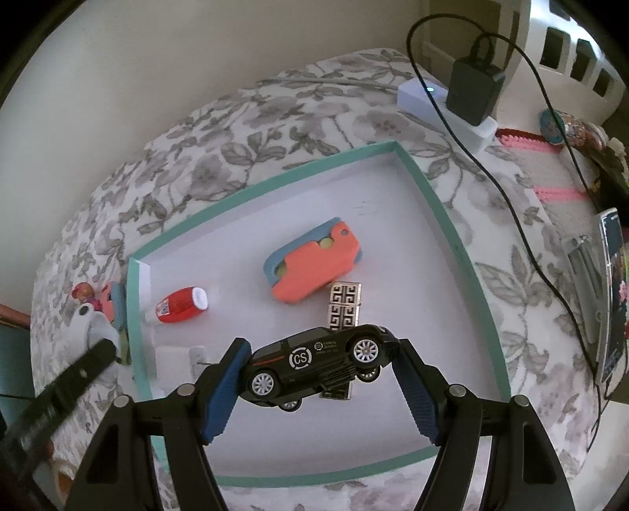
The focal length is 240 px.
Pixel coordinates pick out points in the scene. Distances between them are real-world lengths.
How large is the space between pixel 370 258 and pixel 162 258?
0.701 ft

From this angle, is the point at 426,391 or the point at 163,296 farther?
the point at 163,296

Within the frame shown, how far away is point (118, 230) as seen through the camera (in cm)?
26.1

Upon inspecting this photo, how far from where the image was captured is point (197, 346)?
189mm

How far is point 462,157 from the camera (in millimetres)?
191

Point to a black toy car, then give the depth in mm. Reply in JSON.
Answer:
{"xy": [310, 361], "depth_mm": 91}

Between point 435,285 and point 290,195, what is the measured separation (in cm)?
14.4

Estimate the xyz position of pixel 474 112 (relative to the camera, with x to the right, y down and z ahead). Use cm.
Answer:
(14.8, -15.7, 15.5)

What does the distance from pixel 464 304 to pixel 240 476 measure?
0.236m

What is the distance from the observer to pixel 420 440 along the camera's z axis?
0.448 feet

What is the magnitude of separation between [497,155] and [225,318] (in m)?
0.319

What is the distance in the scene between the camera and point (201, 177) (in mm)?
243

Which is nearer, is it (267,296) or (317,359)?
(317,359)

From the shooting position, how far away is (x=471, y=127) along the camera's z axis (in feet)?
0.556

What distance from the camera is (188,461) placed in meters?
0.042

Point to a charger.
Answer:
(471, 94)

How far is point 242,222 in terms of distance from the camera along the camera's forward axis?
21.3 cm

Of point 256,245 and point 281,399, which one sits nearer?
point 281,399

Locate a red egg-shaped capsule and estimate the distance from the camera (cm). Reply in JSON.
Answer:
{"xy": [181, 304], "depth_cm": 18.1}

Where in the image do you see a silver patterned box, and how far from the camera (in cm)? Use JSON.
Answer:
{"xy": [344, 310], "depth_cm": 15.9}

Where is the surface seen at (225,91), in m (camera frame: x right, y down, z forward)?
(-0.168, -0.333, 0.316)

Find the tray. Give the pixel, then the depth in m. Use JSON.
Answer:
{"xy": [441, 214], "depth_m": 0.156}
